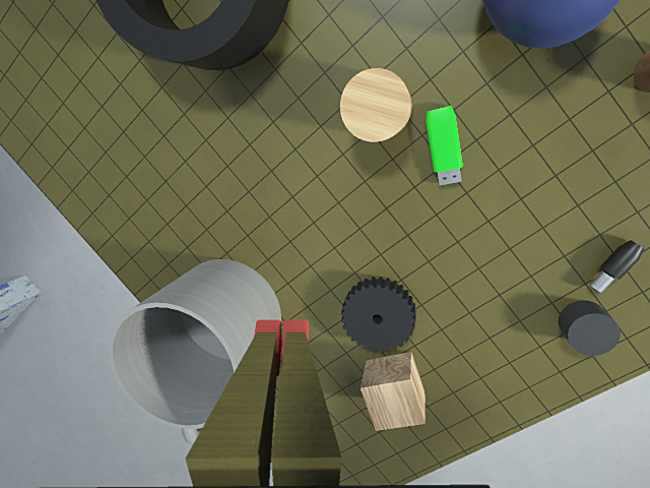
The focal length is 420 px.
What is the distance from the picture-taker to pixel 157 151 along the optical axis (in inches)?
12.46

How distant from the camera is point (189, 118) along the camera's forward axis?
30.4 centimetres

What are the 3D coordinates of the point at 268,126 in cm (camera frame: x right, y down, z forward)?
(-4.0, -8.2, 29.3)

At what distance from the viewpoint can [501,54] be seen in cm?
25.0

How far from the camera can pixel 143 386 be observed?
0.291 metres

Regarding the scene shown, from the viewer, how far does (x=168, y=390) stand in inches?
11.89

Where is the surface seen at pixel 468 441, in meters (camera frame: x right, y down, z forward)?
(0.114, 0.156, 0.330)

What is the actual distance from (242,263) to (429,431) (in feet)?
0.659

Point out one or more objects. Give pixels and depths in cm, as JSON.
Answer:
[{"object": "gear", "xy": [381, 303], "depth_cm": 29.5}, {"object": "plug", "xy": [444, 144], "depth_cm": 26.4}, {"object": "mug", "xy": [183, 349], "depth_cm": 33.9}, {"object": "block", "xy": [393, 391], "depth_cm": 29.0}, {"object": "cylinder", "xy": [375, 105], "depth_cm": 23.2}]

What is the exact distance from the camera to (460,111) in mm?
264

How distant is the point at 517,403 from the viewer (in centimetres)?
31.2

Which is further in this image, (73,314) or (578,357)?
(73,314)

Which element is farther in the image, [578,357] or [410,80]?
[578,357]

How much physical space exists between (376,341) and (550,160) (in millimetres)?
167

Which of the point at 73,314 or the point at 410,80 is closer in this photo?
the point at 410,80

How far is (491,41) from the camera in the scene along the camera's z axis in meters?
0.249

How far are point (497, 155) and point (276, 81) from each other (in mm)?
153

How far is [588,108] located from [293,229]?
0.668ft
